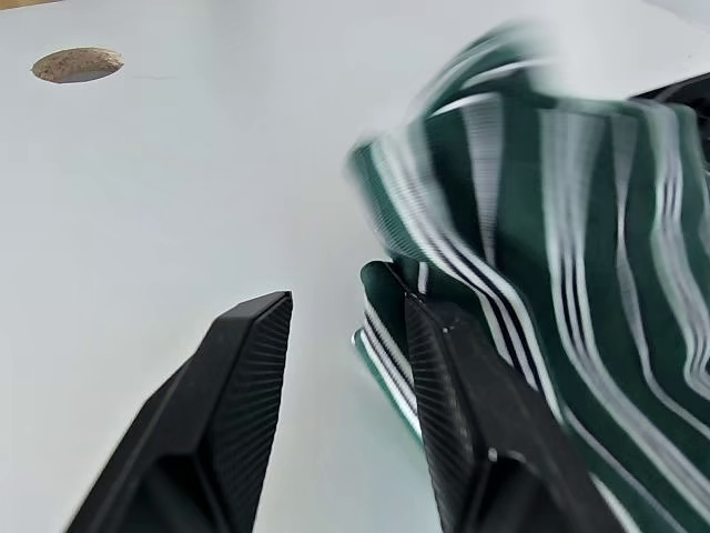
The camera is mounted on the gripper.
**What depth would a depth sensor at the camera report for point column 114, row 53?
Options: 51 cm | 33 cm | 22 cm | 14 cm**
22 cm

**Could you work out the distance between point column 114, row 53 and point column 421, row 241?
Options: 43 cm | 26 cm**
26 cm

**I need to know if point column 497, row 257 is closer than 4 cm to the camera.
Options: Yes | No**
No

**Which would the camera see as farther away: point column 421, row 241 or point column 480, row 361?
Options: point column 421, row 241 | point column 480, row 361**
point column 421, row 241

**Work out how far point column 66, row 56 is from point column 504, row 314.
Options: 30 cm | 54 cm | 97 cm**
30 cm

